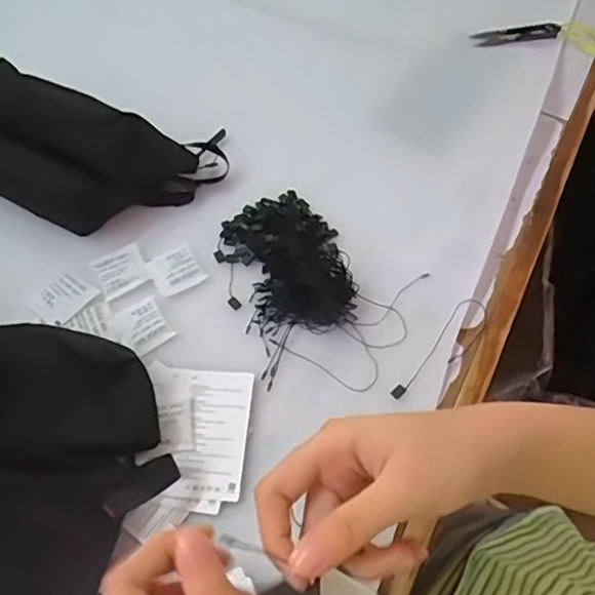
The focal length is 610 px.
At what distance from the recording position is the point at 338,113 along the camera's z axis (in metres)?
0.620

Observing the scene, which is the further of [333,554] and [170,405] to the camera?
[170,405]

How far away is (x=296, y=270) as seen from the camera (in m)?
0.476

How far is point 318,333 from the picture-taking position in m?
0.461

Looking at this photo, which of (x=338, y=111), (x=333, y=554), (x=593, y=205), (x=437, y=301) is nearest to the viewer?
(x=333, y=554)

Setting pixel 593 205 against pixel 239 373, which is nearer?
pixel 239 373

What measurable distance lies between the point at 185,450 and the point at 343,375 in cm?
12.3

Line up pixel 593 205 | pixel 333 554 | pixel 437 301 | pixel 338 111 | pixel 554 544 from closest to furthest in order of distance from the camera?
pixel 333 554
pixel 554 544
pixel 437 301
pixel 338 111
pixel 593 205

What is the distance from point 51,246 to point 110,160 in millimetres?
86

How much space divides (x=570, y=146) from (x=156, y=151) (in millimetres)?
380

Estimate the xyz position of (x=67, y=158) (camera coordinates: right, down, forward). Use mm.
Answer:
(-176, -106, 468)

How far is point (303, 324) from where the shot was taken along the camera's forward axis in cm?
46.3

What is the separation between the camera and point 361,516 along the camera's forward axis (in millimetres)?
257

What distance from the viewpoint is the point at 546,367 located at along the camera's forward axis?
65.3 centimetres

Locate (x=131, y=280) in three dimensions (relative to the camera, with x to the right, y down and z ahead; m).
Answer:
(-0.128, -0.013, 0.474)

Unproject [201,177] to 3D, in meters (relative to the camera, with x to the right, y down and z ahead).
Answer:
(-0.083, -0.104, 0.532)

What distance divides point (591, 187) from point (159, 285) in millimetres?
549

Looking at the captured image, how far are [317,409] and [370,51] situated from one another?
0.379 metres

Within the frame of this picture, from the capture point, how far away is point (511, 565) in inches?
15.87

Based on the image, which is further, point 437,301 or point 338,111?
point 338,111

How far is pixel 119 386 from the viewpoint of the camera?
0.410 m

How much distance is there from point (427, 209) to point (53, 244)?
30.7 cm

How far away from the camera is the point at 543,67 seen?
23.91 inches
